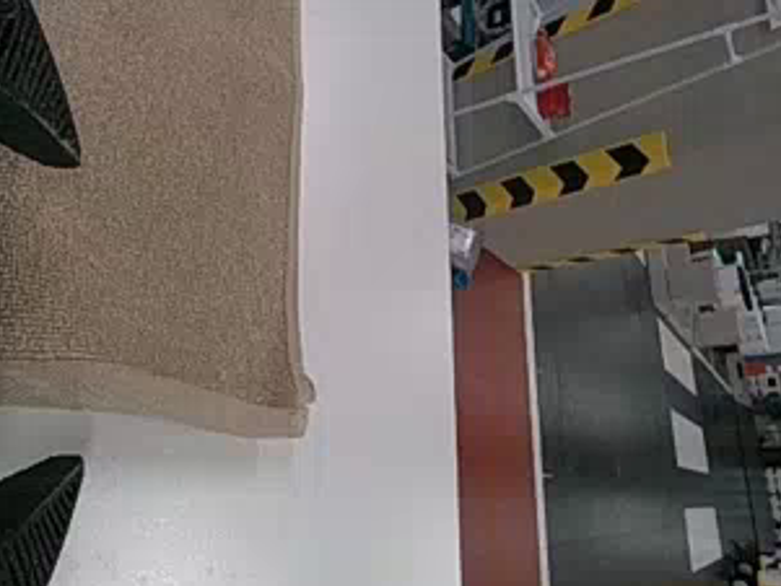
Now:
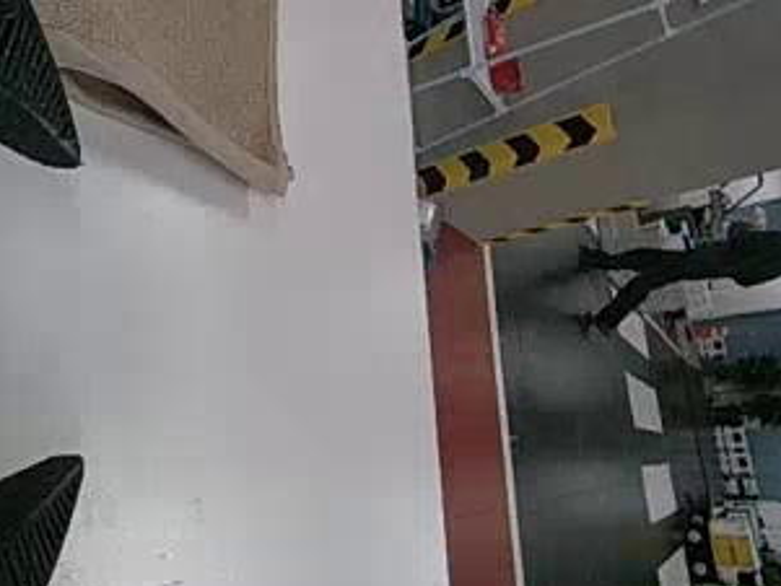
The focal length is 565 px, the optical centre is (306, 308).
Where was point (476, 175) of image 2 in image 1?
[519, 201]
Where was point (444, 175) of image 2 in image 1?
[485, 200]
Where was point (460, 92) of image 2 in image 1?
[505, 116]
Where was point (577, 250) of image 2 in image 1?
[622, 280]
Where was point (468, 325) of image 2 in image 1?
[504, 355]
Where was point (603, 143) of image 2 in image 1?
[657, 173]
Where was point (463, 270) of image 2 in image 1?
[501, 298]
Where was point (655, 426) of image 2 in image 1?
[700, 467]
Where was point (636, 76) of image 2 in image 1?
[696, 105]
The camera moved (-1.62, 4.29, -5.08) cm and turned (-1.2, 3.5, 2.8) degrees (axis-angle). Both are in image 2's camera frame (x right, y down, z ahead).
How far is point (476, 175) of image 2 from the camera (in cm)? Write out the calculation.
Match in image 1: (519, 201)
Lens distortion: small
Corrected for the turn = (519, 201) rotated by (1.2, -3.5, -2.8) degrees = (476, 182)
Disparity in y = 182 - 175 = 7 px, too small to triangulate
Depth: about 225.2 cm
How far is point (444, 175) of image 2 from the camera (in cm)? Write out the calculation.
Match in image 1: (485, 200)
Lens distortion: small
Corrected for the turn = (485, 200) rotated by (1.2, -3.5, -2.8) degrees = (443, 182)
Disparity in y = 182 - 175 = 7 px, too small to triangulate
Depth: about 231.2 cm
